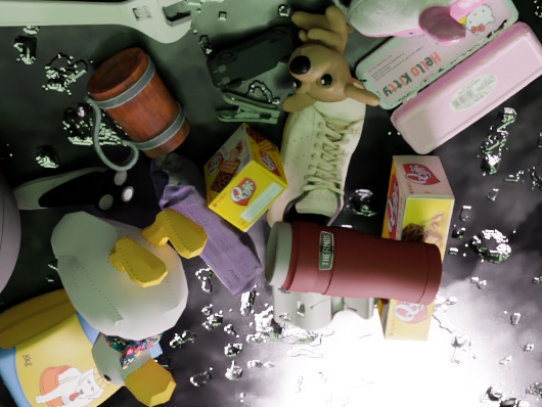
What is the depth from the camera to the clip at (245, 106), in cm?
115.2
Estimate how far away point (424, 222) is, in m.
1.204
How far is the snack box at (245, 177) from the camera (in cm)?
115.1
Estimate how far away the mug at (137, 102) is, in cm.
110.1
